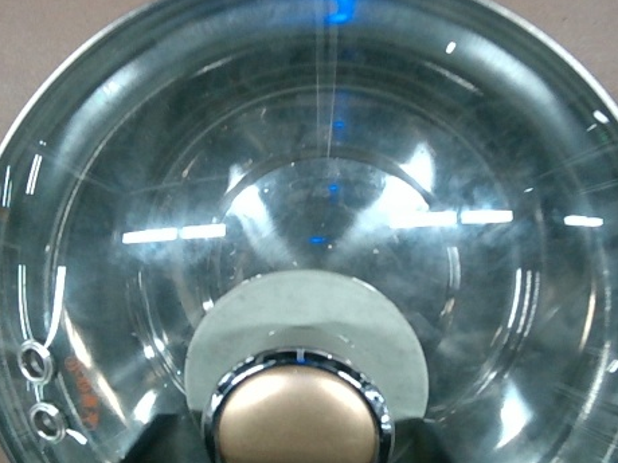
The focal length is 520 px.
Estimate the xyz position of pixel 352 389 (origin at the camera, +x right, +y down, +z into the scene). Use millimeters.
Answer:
(10, 37, 118)

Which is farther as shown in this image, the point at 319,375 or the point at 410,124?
the point at 410,124

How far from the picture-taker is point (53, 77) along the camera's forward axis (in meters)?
0.163

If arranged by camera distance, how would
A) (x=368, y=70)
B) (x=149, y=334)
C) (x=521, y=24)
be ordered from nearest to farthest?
(x=521, y=24) → (x=368, y=70) → (x=149, y=334)

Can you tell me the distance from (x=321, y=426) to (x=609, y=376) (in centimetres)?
11.1

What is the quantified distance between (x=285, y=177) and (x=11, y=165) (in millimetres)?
88

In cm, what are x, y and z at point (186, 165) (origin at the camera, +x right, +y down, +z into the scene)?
(-4.3, -2.3, 18.6)

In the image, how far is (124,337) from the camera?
190 millimetres

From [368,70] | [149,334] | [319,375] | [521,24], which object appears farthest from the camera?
[149,334]

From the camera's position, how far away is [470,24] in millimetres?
153

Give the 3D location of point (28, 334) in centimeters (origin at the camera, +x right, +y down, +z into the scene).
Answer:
(-9.8, 3.6, 18.2)

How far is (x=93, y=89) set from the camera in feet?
0.545

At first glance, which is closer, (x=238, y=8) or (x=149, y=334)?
(x=238, y=8)

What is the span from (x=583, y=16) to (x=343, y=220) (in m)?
0.194

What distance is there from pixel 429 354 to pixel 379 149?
0.077m

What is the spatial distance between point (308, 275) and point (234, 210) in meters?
0.059

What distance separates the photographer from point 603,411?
0.171m

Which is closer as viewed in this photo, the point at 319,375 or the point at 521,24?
the point at 319,375

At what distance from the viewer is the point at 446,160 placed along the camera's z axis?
0.177 m

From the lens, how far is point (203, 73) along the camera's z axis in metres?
0.171

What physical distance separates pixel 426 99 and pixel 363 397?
10.1 cm

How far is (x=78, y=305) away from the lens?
18.5 cm

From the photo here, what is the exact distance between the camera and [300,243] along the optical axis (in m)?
0.186
